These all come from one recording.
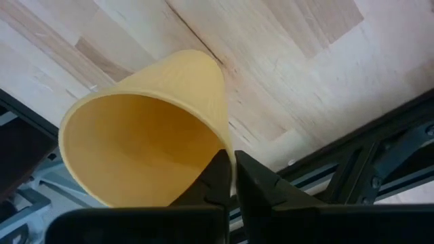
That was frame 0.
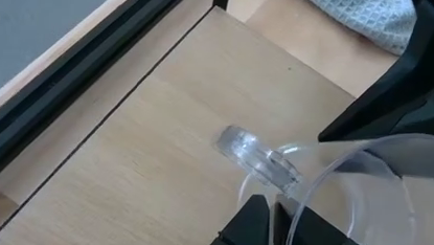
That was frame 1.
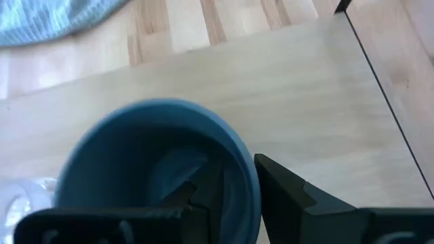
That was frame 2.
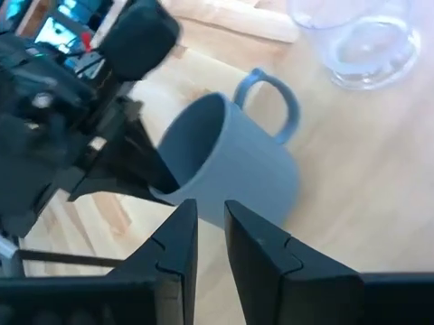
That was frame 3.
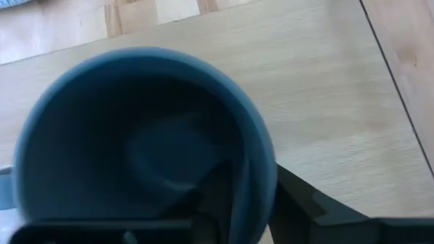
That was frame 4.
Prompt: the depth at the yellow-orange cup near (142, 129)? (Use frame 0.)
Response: Approximately 15.0 cm.

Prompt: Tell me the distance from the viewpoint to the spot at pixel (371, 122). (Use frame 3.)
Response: It's 23.9 cm away.

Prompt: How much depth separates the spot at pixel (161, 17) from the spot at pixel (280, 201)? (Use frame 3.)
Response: Around 6.9 cm, I think.

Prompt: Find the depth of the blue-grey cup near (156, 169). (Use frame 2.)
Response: Roughly 13.8 cm from the viewpoint.

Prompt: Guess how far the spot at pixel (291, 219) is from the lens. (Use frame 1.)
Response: About 8.2 cm.

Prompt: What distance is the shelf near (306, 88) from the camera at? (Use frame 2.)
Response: Close to 18.7 cm.

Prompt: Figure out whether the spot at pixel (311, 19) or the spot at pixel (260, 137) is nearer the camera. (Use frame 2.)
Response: That's the spot at pixel (260, 137).

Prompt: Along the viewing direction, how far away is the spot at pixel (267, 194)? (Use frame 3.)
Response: Maybe 20.9 cm.

